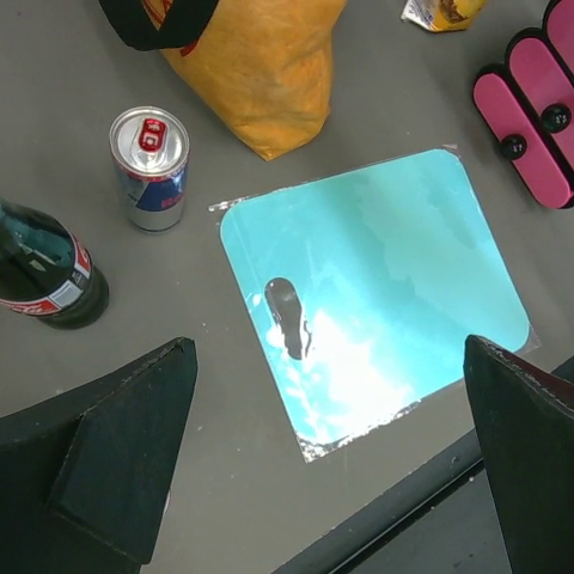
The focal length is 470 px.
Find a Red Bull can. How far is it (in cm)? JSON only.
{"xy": [150, 148], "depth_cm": 31.7}
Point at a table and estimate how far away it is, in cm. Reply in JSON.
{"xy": [236, 419], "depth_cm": 42.8}
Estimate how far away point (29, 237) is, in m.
0.232
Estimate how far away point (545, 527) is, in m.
0.092
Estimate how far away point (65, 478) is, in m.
0.078
